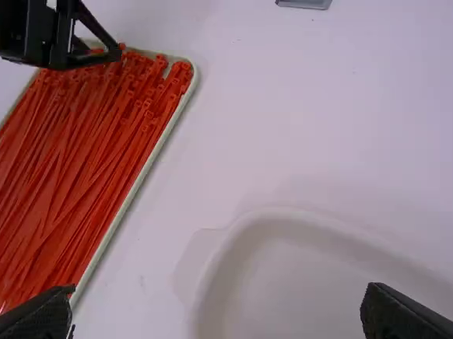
Straight-line range from the fingertips to the white dish at (x=293, y=217): 15 centimetres.
